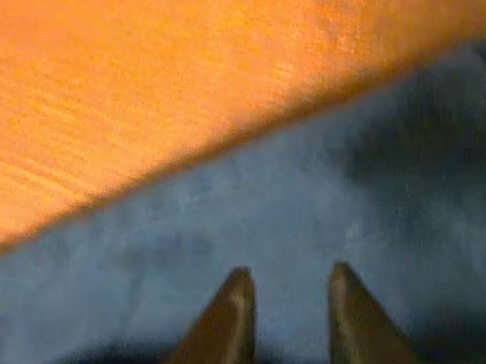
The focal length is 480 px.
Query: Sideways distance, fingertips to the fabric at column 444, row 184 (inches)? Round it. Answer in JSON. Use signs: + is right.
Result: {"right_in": 2}
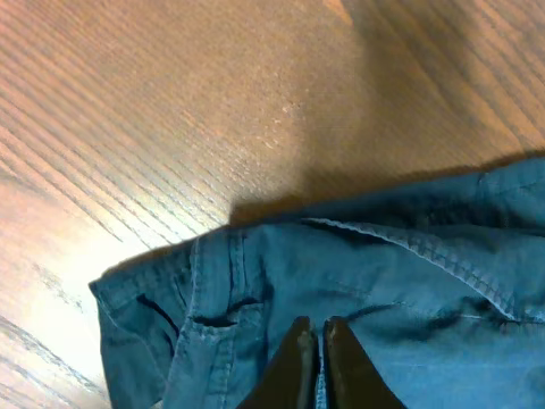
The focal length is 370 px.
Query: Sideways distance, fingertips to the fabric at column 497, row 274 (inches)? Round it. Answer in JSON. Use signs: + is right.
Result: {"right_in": 4}
